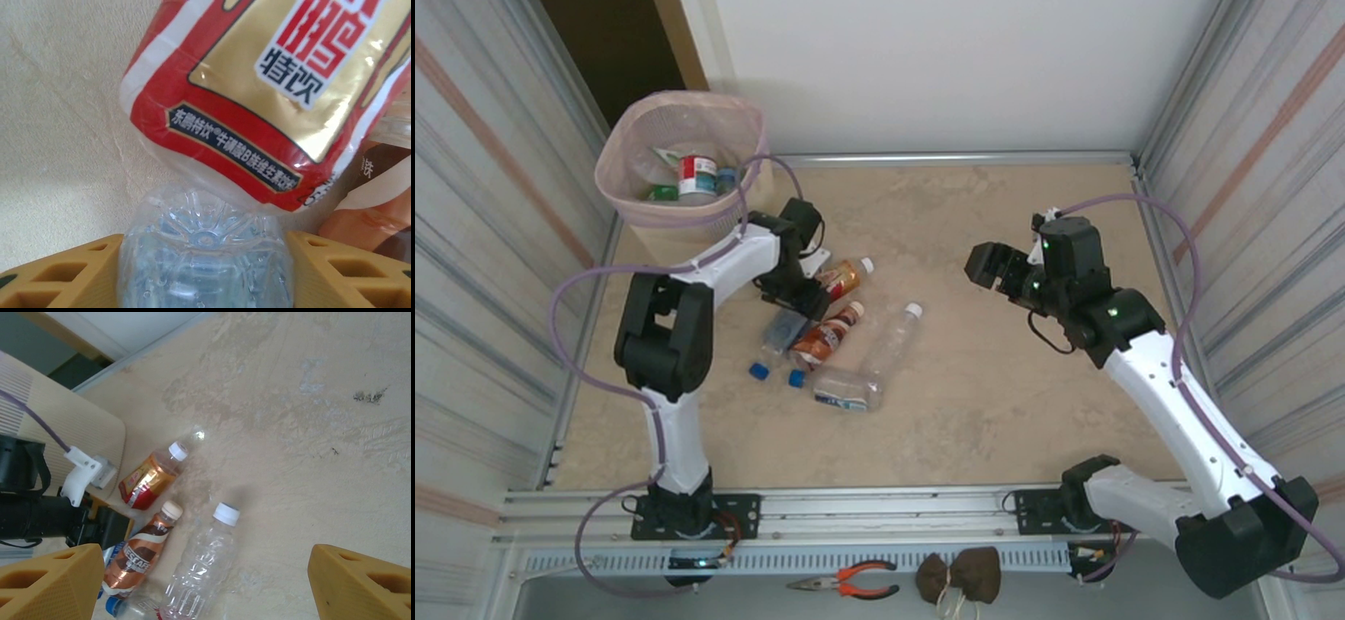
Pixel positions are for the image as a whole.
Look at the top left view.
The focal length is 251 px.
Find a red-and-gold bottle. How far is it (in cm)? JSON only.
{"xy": [270, 97], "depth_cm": 4.6}
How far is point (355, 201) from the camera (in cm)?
9.5
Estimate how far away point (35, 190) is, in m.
0.121
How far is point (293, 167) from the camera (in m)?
0.051
